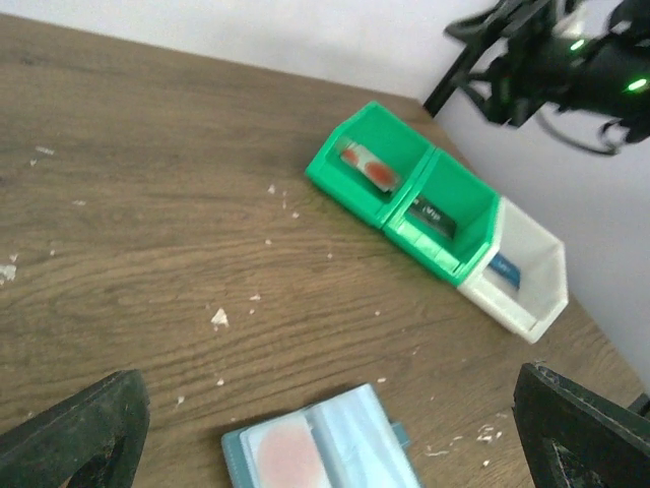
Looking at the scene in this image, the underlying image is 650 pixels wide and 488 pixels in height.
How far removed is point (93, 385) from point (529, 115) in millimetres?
433

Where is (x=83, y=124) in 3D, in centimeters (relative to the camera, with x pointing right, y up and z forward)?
(-26.2, 13.1, 42.1)

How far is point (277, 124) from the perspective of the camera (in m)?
0.589

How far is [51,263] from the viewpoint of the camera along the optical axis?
0.316 meters

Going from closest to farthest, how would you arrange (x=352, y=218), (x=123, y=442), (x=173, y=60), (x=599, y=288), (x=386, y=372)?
(x=123, y=442) → (x=386, y=372) → (x=352, y=218) → (x=173, y=60) → (x=599, y=288)

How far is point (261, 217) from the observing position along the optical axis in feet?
1.497

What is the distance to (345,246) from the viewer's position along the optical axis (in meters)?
0.490

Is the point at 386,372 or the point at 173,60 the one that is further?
the point at 173,60

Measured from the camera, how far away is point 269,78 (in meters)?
0.663

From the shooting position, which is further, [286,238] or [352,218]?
[352,218]

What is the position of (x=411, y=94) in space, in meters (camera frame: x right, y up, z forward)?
(0.188, 0.349, 0.902)

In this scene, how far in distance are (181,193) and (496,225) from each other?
0.397 meters

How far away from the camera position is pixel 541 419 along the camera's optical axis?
0.274 feet

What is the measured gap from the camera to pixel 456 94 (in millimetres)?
905

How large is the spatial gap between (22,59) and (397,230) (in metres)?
0.469

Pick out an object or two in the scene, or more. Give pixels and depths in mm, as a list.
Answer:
- bluish card (505,270): 615 mm
- dark card (432,214): 620 mm

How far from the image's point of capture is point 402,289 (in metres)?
0.490

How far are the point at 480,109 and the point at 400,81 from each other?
1.600 ft
